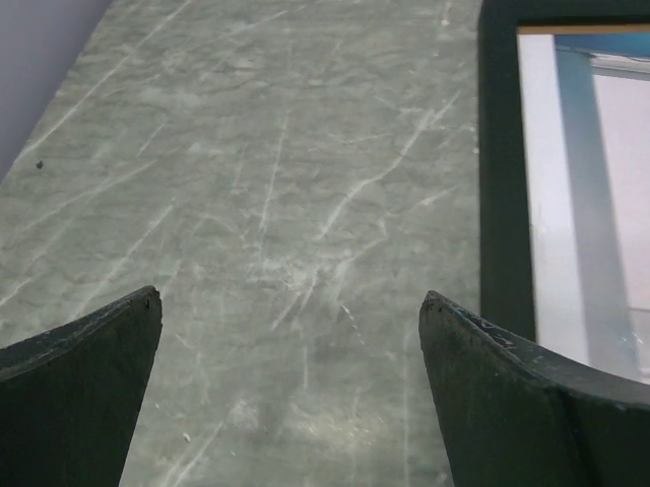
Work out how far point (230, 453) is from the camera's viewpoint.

Close to 19.6 cm.

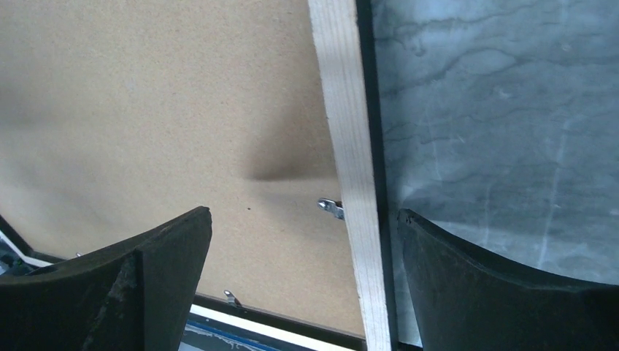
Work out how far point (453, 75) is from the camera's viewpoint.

Close to 11.2 cm.

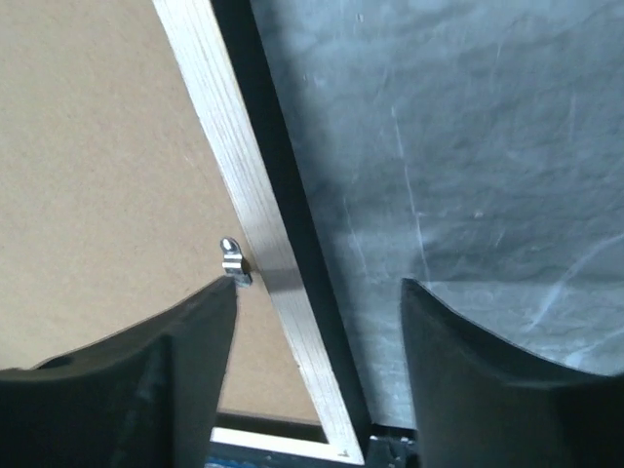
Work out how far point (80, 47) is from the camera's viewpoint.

Close to 13.7 cm.

